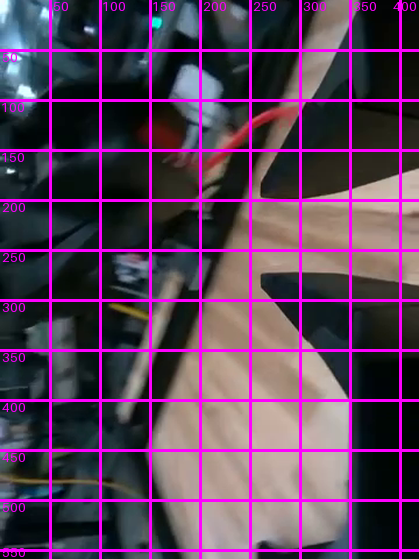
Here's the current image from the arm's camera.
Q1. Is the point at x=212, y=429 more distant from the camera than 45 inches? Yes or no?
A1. No

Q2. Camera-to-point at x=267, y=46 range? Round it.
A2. About 23 inches

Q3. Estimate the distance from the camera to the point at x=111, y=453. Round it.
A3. About 126 inches

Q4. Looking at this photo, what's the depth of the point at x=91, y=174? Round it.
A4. About 6 inches

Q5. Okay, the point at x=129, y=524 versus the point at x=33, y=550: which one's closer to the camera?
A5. The point at x=129, y=524

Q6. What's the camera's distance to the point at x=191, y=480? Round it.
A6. About 19 inches

